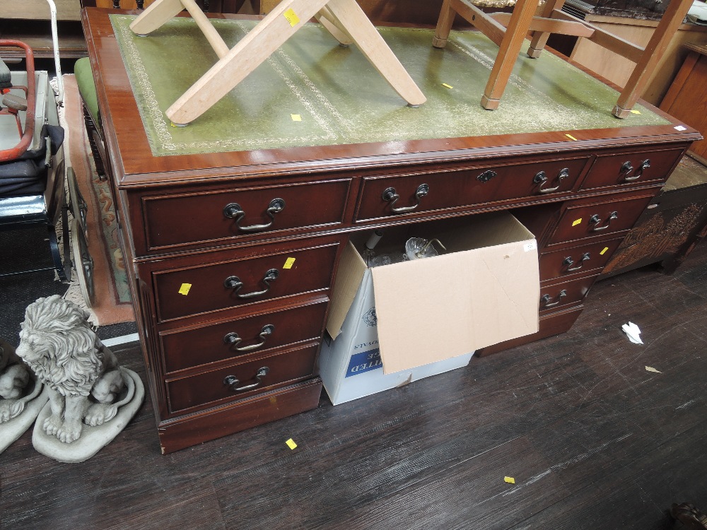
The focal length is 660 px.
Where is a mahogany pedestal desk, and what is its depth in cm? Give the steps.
Position in the image: (299, 220)
Edge pixels: (129, 275), (698, 136)
Size in the image = √((698 - 129)² + (275 - 136)²) = 586 px
Actual size ≈ 130.9 cm
Depth = focal length · actual size / size in the image = 660 · 130.9 / 586 = 147.4 cm
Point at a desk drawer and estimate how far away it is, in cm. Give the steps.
Position in the image: (464, 186)
Edge pixels: (360, 201), (581, 172)
Size in the image = √((581 - 360)² + (201 - 172)²) = 223 px
Actual size ≈ 50.8 cm
Depth = focal length · actual size / size in the image = 660 · 50.8 / 223 = 150.3 cm
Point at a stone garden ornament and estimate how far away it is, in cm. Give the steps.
Position in the image: (76, 381)
Edge pixels: (49, 297), (97, 451)
Size in the image = √((97 - 49)² + (451 - 297)²) = 161 px
Actual size ≈ 40.0 cm
Depth = focal length · actual size / size in the image = 660 · 40.0 / 161 = 164.0 cm
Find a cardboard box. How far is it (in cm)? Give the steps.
Position in the image: (428, 303)
Edge pixels: (319, 362), (536, 246)
Size in the image = √((536 - 319)² + (362 - 246)²) = 246 px
Actual size ≈ 62.7 cm
Depth = focal length · actual size / size in the image = 660 · 62.7 / 246 = 168.2 cm
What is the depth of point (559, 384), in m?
2.122
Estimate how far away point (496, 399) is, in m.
2.024
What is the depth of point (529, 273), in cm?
174.2
